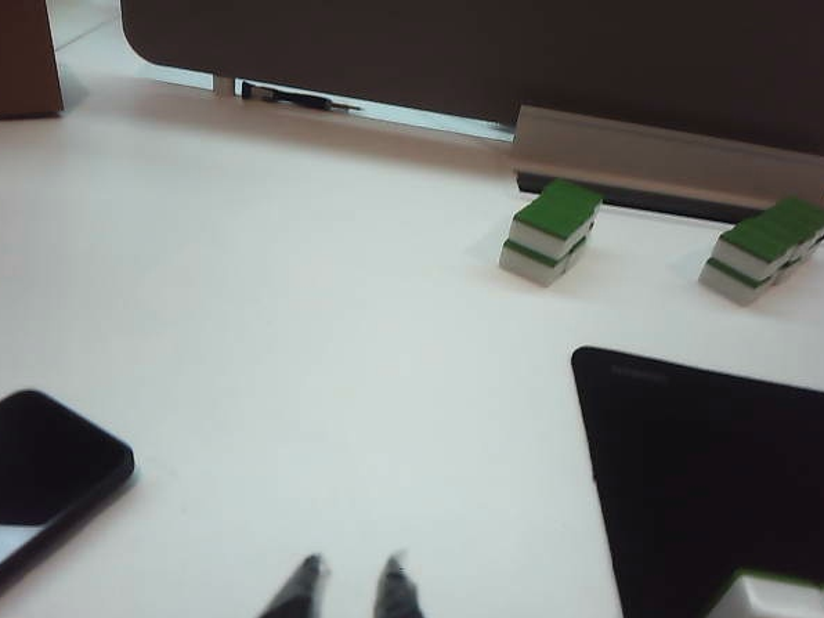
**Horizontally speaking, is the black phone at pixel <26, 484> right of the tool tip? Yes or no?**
No

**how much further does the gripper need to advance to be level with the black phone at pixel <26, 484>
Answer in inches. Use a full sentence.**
The fingertips would draw level with the black phone at pixel <26, 484> after a forward move of 5.1 inches.

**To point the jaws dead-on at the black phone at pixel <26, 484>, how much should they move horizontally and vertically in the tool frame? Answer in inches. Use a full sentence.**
In the end effector's frame, pointing the fingers straight at the black phone at pixel <26, 484> calls for a shift of 5.9 inches to the left and 4.0 inches down.

